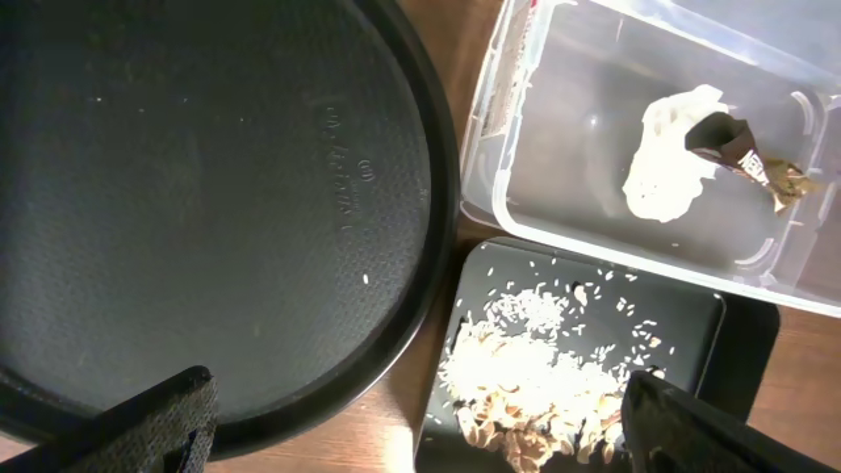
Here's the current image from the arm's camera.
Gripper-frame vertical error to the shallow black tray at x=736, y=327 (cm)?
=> Down by 15 cm.
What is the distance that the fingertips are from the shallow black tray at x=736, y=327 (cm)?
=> 38 cm.
